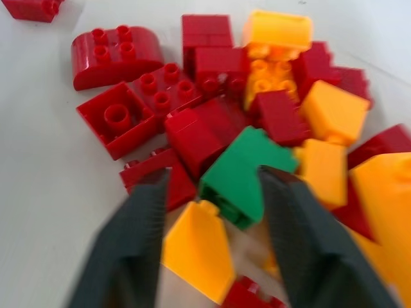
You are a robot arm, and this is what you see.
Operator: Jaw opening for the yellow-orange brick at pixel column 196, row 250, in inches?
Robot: 1.2
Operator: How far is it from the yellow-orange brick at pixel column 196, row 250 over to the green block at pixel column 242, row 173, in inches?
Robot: 1.5
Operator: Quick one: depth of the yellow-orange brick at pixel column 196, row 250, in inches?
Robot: 4.1
